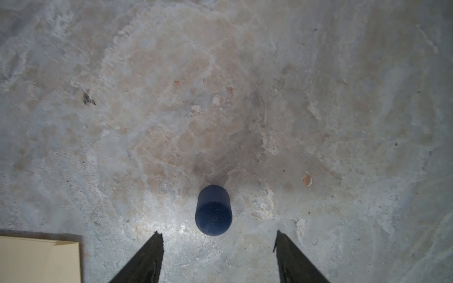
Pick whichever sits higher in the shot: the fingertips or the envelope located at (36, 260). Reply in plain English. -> The fingertips are higher in the shot.
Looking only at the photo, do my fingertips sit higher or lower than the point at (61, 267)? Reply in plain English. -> In the photo, the fingertips appear higher than the point at (61, 267).
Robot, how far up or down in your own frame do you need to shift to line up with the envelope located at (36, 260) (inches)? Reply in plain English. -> 1.8 inches down.
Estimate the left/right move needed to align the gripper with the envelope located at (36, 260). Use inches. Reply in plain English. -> I'd say 5.8 inches to the left.
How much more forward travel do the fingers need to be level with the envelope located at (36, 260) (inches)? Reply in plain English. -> It's 0.7 inches.
